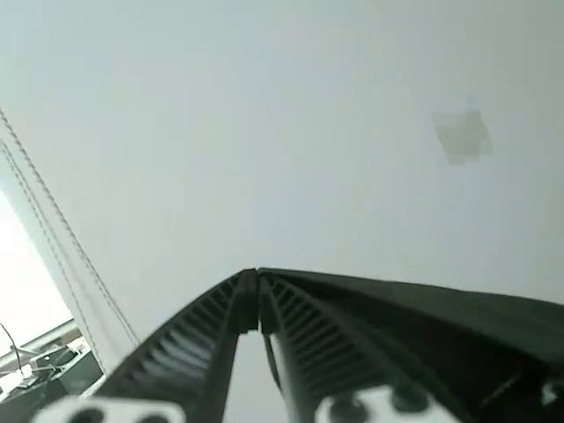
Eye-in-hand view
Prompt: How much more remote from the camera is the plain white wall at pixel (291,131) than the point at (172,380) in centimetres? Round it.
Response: Roughly 52 centimetres

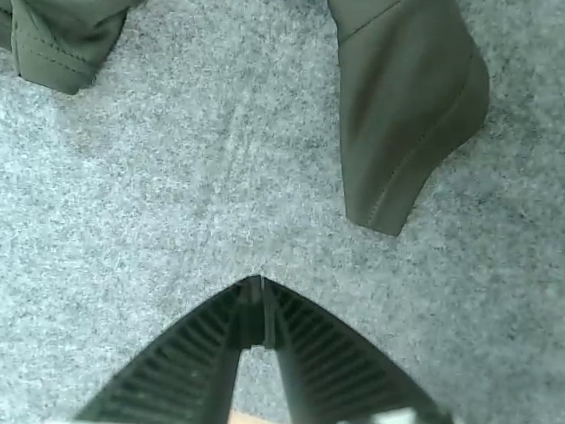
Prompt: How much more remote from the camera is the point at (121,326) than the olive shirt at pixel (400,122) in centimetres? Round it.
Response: Roughly 4 centimetres

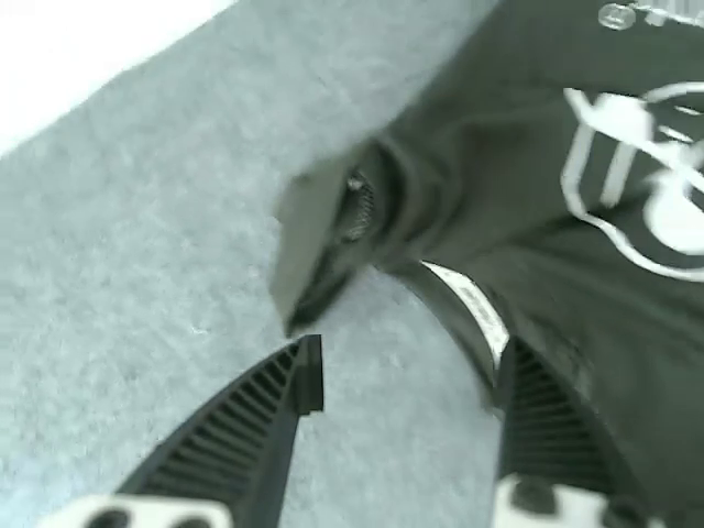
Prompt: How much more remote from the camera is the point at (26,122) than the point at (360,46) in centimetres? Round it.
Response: Roughly 6 centimetres

